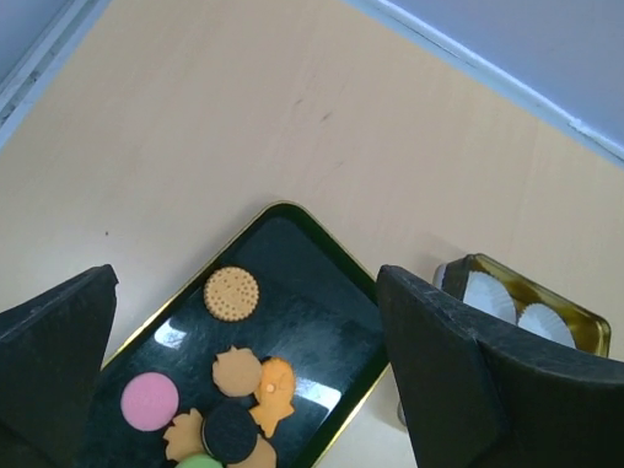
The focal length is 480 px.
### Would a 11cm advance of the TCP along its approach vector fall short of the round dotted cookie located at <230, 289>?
yes

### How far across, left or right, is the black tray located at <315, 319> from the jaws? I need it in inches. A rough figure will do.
right: 2

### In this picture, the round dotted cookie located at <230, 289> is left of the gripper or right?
left

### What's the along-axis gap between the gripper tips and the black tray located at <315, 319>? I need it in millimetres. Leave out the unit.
130

